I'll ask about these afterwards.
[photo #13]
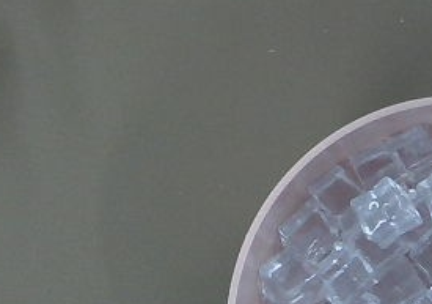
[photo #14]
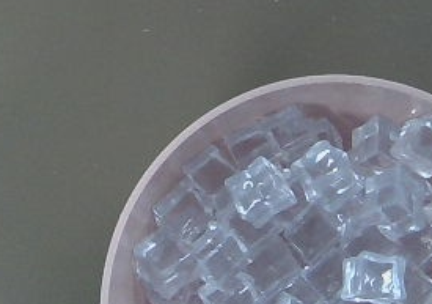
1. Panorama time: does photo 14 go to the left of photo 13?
no
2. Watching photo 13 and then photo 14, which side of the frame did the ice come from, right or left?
right
